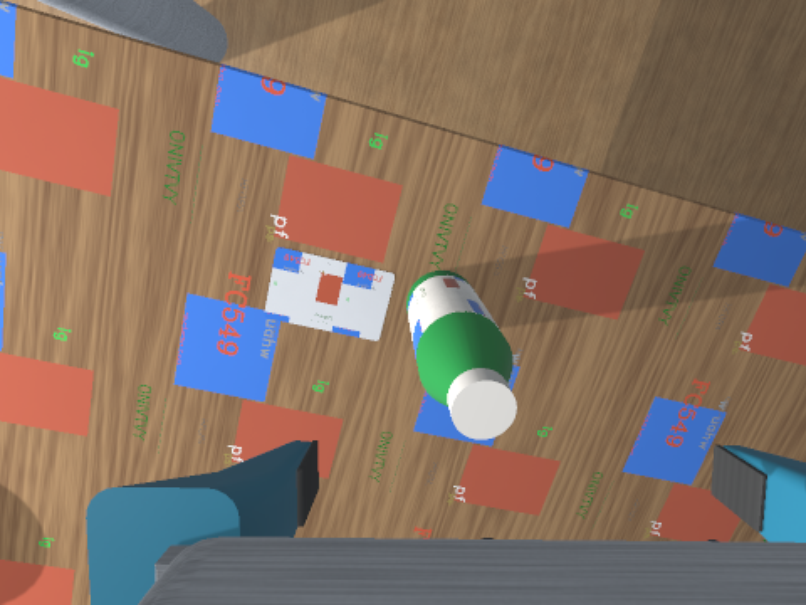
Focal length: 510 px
Which direction and how far sideways to align the fingertips with the card @ (328, 294)? Round it. Reply in plain English. Answer: In the left-right direction, the card @ (328, 294) is displaced from the claw by 0.09 m to the left.
From where the fingers are now, what move reaches the bottle @ (460, 353)? Give all three directions. Round it. Reply in plain English. Answer: Getting the fingertips onto the bottle @ (460, 353) requires moving 0.01 m to the left, 0.01 m up and 0.11 m forward.
How far above or below the gripper's pointing line is the card @ (328, 294) in the wrist camera image? Round it. Reply in plain English. Answer: On the wrist cam picture, the card @ (328, 294) is away from where the fingers aim, vertically, by 0.03 m up.
Give me the side offset to the spot at (583, 195), measured from the fingertips. Round it. Reply in plain English. Answer: Relative to the jaws, the side-to-side position of the spot at (583, 195) is 0.09 m to the right.
What's the depth to the card @ (328, 294)? Round it. Reply in plain English. Answer: The camera's distance to the card @ (328, 294) comes out to 0.37 m.
by how far is the spot at (499, 187) above or below the gripper axis in the wrist cam image
Round it. Reply in plain English. Answer: In the wrist camera image, the vertical offset of the spot at (499, 187) from the gripper's pointing line is 0.10 m up.
